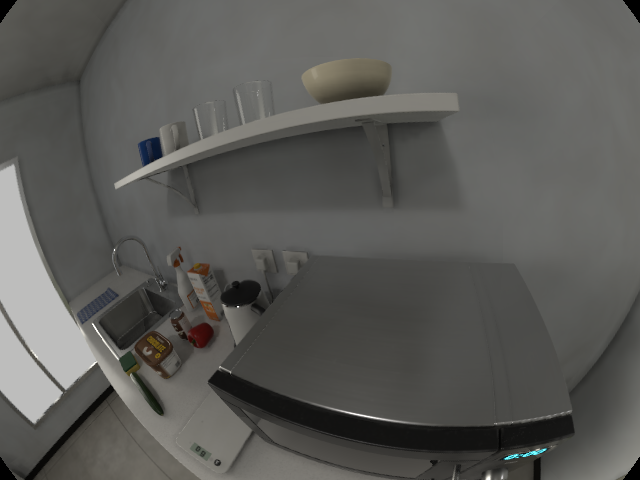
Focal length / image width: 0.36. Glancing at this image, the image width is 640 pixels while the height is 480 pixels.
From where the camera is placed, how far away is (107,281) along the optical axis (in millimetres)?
1235

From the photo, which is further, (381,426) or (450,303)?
(450,303)

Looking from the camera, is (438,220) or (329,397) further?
(438,220)

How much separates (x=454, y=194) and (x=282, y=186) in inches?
16.66

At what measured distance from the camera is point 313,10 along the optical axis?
35.5cm

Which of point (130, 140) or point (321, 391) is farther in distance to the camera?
point (130, 140)

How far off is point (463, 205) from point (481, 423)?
0.43m

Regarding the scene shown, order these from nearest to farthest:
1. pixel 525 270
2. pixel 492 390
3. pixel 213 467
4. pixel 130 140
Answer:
pixel 492 390 < pixel 213 467 < pixel 525 270 < pixel 130 140

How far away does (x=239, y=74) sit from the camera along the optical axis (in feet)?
1.61

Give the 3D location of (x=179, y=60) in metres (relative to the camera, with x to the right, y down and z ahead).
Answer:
(-0.478, -0.611, 0.522)

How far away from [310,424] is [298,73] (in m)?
0.64

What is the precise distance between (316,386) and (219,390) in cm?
13.5

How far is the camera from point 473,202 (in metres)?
0.43

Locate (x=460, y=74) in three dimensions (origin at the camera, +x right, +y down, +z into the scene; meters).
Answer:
(0.284, -0.334, 0.326)

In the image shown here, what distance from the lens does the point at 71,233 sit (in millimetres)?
1053

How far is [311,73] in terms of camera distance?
0.28 meters

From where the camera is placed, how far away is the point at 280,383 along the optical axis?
25.7 cm

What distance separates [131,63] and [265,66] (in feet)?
2.72

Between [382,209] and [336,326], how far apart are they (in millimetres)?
299

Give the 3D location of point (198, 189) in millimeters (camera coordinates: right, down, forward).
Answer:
(-423, -176, 723)

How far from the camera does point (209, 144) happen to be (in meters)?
0.33

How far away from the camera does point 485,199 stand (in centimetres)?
41.8

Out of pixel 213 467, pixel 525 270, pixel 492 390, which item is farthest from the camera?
pixel 525 270
